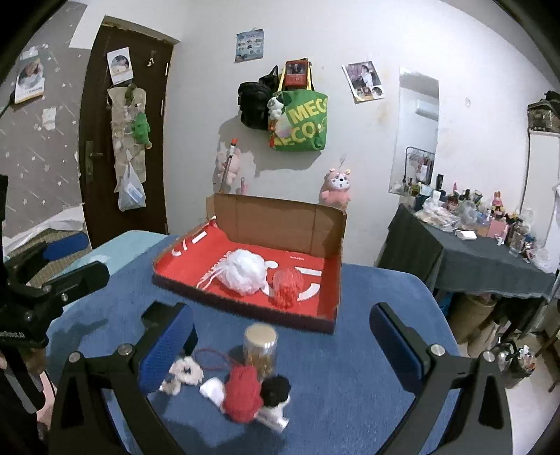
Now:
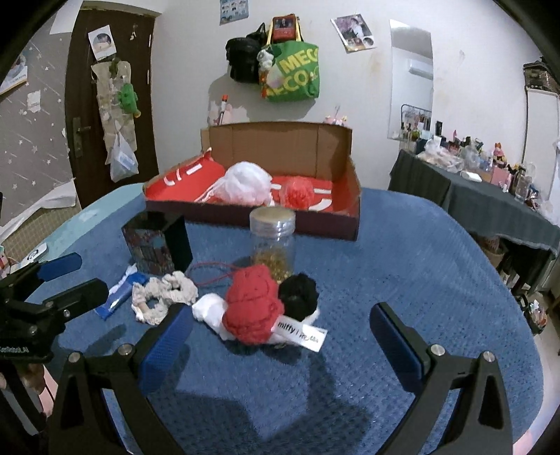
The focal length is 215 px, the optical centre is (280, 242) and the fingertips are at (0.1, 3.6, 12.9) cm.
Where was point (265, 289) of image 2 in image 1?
[252, 390]
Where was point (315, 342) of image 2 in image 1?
[280, 426]
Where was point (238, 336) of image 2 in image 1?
[232, 416]
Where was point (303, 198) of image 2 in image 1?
[292, 293]
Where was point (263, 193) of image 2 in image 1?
[258, 282]
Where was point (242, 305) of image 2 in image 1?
[235, 399]
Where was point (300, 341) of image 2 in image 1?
[270, 425]
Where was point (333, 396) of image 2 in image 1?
out of view
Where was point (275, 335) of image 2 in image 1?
[256, 420]
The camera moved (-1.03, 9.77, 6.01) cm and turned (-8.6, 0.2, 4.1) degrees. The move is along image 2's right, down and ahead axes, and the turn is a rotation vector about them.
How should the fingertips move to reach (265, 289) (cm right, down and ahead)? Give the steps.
Same point in image 1: (252, 390)
Lens distortion: too large to triangulate
Estimated depth ≈ 15.4 cm
Right of the camera = (x − centre x) × depth ÷ focal length = (265 − 280) × 15.4 ÷ 215 = -1.1 cm
Down from the camera = (y − centre y) × depth ÷ focal length = (289 − 242) × 15.4 ÷ 215 = 3.4 cm
From the fingertips = (right, down, depth) − fingertips = (-1.1, 3.4, 15.4) − (0.1, 3.6, 12.9) = (-1.2, -0.2, 2.5) cm
Would closing now pinch that exact spot? no
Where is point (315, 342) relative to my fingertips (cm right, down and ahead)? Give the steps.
Same point in image 1: (280, 426)
Lens distortion: too large to triangulate
Estimated depth ≈ 12.4 cm
Right of the camera ≈ 2.2 cm
Down from the camera ≈ 6.3 cm
From the fingertips = (right, down, depth) − fingertips = (2.2, 6.3, 12.4) − (0.1, 3.6, 12.9) = (2.1, 2.7, -0.5) cm
Would closing now pinch that exact spot? no
